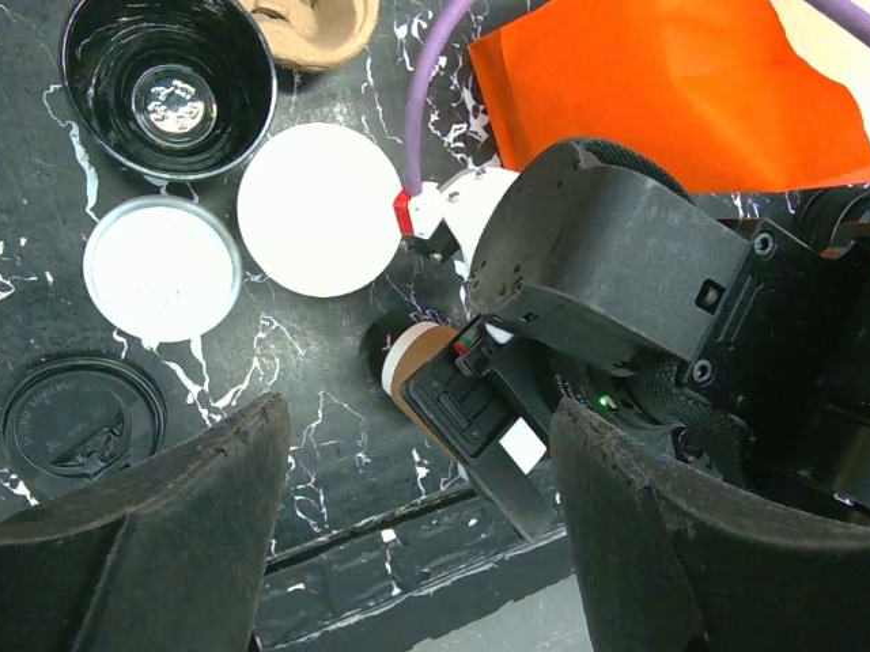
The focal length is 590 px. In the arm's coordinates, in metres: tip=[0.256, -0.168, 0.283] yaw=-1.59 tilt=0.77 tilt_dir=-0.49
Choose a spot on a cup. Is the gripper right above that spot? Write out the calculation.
Cup: pixel (167, 60)
Going straight down, the gripper lands at: (258, 282)
Offset right in the picture: about -0.047 m
Offset up in the picture: about 0.130 m
Picture right, in the arm's axes = (cos(yaw), sin(yaw)) = (cos(-1.59), sin(-1.59)) = (-0.019, -1.000)
Picture up, in the arm's axes = (-sin(yaw), cos(yaw)) = (1.000, -0.019)
Move = offset right * picture right + offset up * picture up = -0.047 * (-0.019, -1.000) + 0.130 * (1.000, -0.019) = (0.131, 0.045) m
New position = tip + move = (0.256, -0.168) + (0.131, 0.045) = (0.387, -0.123) m
Distance to move = sqrt(0.131^2 + 0.045^2) = 0.139 m
Lined up (within 0.02 m)? 0.139 >= 0.02, so no
